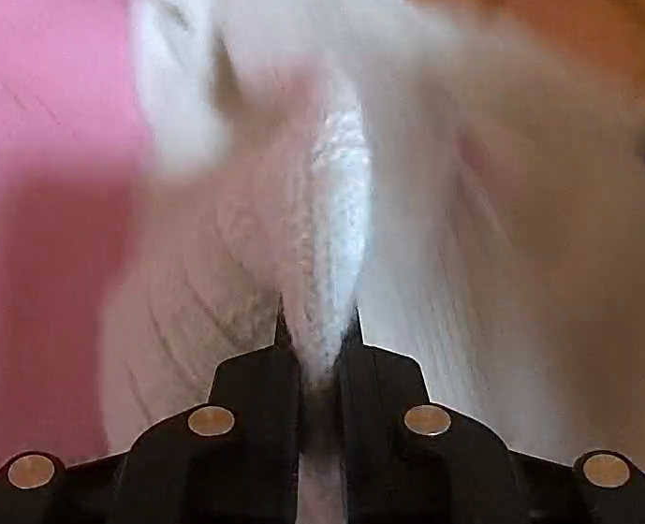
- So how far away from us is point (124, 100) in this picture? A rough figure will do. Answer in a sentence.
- Point (124, 100) lies at roughly 0.25 m from the camera.
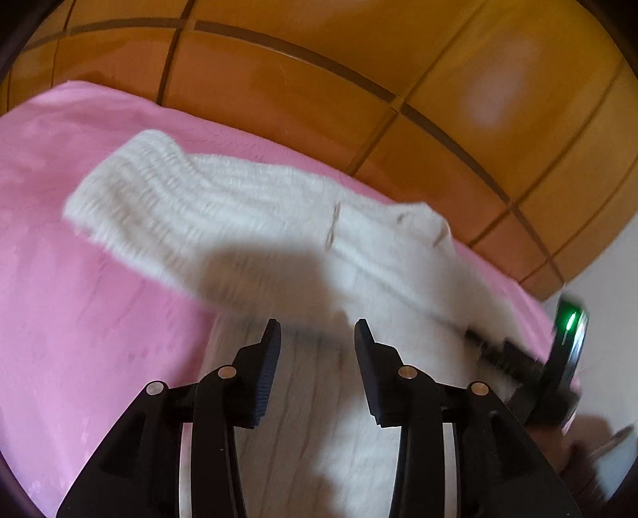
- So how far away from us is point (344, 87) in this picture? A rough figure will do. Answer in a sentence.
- Point (344, 87) lies at roughly 0.30 m from the camera.
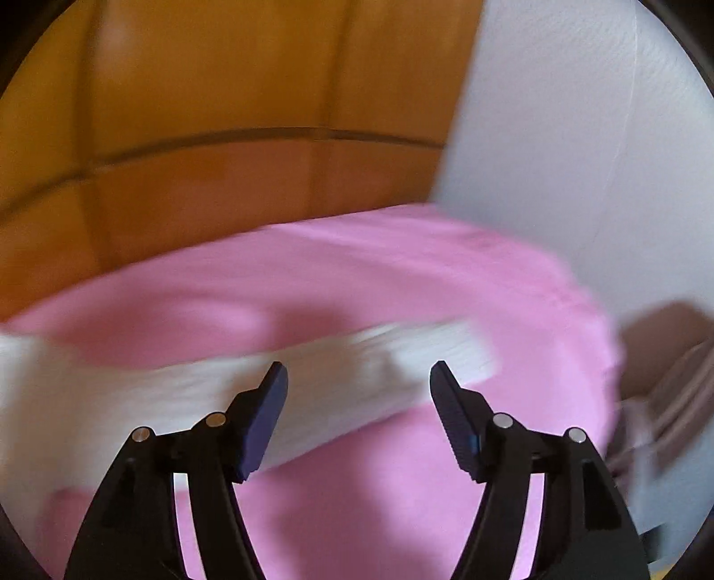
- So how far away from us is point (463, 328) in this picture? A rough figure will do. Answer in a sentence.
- Point (463, 328) lies at roughly 0.30 m from the camera.
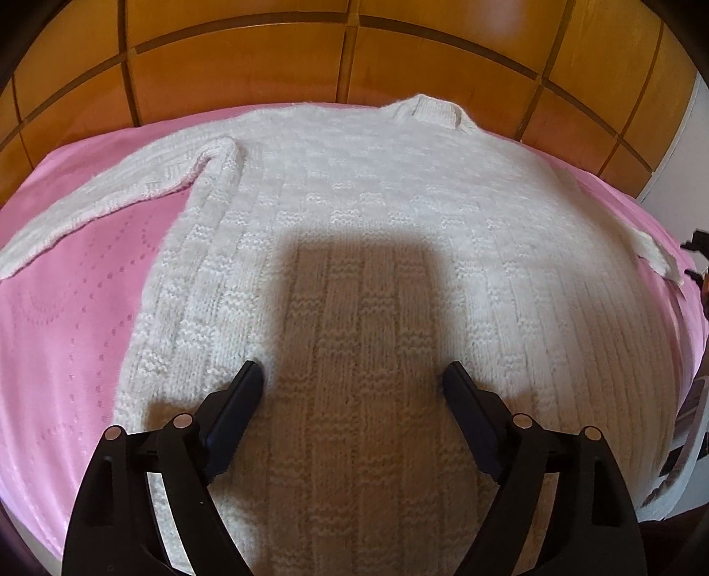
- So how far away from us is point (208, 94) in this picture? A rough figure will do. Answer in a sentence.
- Point (208, 94) lies at roughly 0.29 m from the camera.
